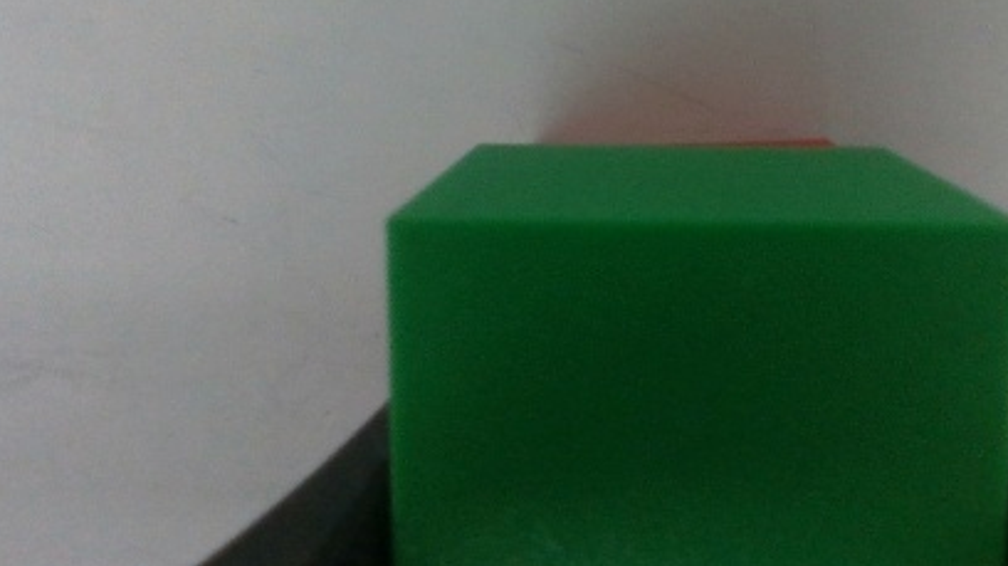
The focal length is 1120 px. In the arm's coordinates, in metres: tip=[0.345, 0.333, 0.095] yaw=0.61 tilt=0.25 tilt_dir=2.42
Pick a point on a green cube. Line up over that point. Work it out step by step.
Green cube: pixel (707, 325)
Where the gripper would land: (685, 488)
Offset right in the picture ≈ 0.002 m
Offset up in the picture ≈ 0.023 m
Picture right, in the arm's axes = (cos(yaw), sin(yaw)) = (cos(0.61), sin(0.61)) = (0.820, 0.573)
Picture up, in the arm's axes = (-sin(yaw), cos(yaw)) = (-0.573, 0.820)
Move = offset right × picture right + offset up × picture up = 0.002 × (0.820, 0.573) + 0.023 × (-0.573, 0.820) = (-0.012, 0.020) m
Target = tip + move = (0.345, 0.333) + (-0.012, 0.020) = (0.333, 0.353) m
Length of the move = √((-0.012)² + 0.020²) = 0.023 m
Already lined up (within 0.02 m)? 0.023 ≥ 0.02, so no
